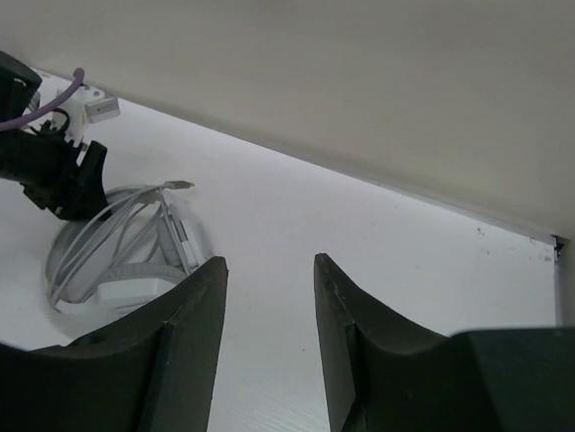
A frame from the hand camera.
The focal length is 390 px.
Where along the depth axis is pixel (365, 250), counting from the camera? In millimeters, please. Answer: 580 millimeters from the camera.
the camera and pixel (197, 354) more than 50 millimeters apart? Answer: yes
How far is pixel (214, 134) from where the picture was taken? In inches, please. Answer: Approximately 29.3 inches.
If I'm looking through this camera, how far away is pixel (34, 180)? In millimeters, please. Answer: Roughly 408 millimeters from the viewpoint.
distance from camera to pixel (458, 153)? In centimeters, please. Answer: Around 60.4 centimeters.
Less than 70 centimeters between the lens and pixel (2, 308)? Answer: yes
